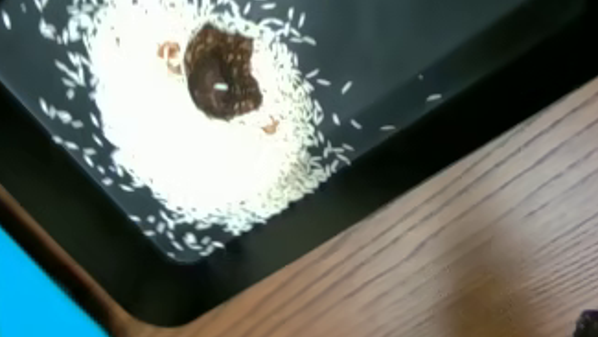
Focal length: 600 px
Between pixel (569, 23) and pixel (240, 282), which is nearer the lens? Pixel (569, 23).
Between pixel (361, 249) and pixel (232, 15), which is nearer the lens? Pixel (232, 15).
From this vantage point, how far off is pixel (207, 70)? 257 mm.
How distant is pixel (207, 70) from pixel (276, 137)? 52 mm.
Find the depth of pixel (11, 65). 291 mm.
